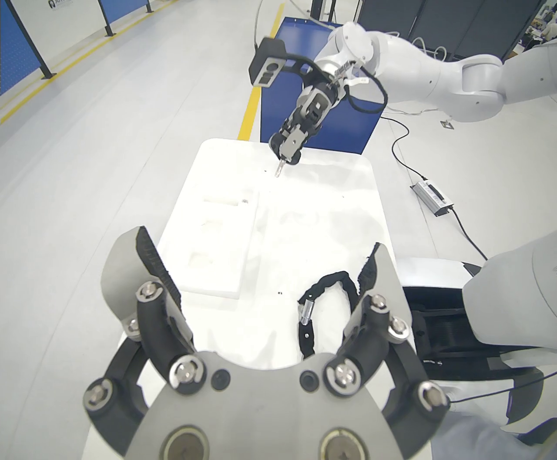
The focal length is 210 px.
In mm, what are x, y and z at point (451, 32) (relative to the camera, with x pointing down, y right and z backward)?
(-3085, 2836, -2773)

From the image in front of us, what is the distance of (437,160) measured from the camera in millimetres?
1772

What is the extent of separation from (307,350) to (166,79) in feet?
9.47

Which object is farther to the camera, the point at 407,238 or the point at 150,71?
the point at 150,71

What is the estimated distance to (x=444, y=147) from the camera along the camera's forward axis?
1.88m

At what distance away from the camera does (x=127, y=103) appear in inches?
75.96

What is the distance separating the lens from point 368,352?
67 mm

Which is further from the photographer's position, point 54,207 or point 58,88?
point 58,88

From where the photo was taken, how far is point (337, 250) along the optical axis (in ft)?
1.74

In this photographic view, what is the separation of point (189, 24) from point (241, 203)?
4546 mm

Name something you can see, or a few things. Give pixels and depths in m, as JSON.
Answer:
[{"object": "blue cabinet", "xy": [342, 126], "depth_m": 0.723}, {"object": "power brick", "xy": [433, 198], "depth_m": 1.418}]

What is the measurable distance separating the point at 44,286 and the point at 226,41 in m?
3.62

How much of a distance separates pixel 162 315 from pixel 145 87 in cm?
283.9

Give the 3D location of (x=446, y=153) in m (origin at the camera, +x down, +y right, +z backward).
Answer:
(-0.746, 1.666, -1.836)

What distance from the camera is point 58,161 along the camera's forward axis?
1.49 metres

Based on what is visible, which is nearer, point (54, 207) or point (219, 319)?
point (219, 319)

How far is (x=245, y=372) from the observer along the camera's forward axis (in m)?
0.06

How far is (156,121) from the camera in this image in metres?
1.78
